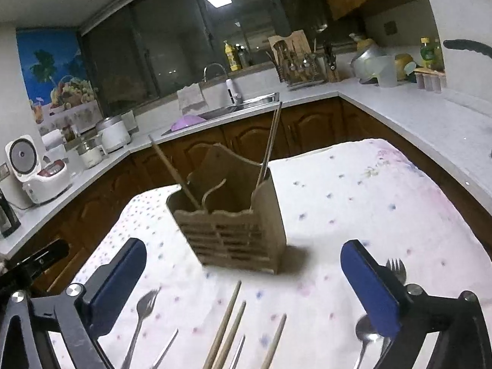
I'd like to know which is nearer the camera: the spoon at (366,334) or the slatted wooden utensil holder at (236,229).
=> the spoon
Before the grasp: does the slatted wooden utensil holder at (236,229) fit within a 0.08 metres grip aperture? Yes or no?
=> no
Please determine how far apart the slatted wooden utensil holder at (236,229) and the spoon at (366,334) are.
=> 8.4 inches
